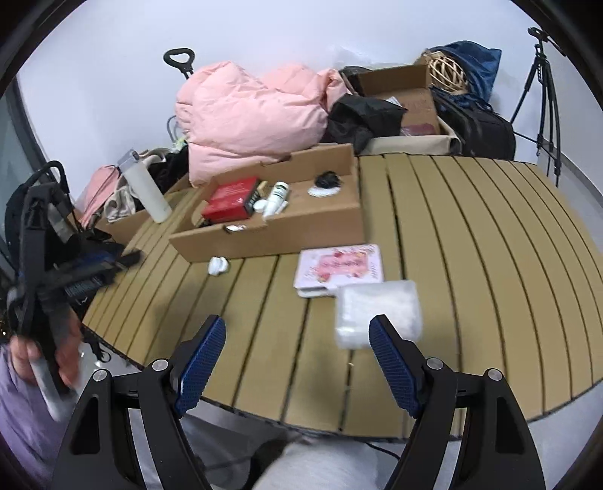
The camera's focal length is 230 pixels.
Input: Next: the spot at pixel x=279, y=185 or the white flask seen at x=145, y=187, which is closer to the camera?
Output: the spot at pixel x=279, y=185
Input: Next: the spot at pixel x=373, y=271 or the pink duvet seen at x=253, y=117, which is closer to the camera?
Output: the spot at pixel x=373, y=271
Input: Next: the shallow cardboard tray seen at x=320, y=222 or the white bottle seen at x=277, y=198, which is closer to the camera?
Output: the shallow cardboard tray
Input: Next: the pink-printed flat box seen at x=341, y=270 or the red box seen at x=232, y=200, which is closer to the camera?
Output: the pink-printed flat box
Input: Next: the spot at pixel x=325, y=318 or the spot at pixel x=344, y=140, which is closer to the camera?
Output: the spot at pixel x=325, y=318
Input: Next: the spot at pixel x=260, y=340 or the spot at pixel x=258, y=288, which is closer to the camera?
Output: the spot at pixel x=260, y=340
Input: Using depth, how far is the spot at pixel x=279, y=185 from the pink-printed flat box seen at x=341, y=270?
Output: 9.1 in
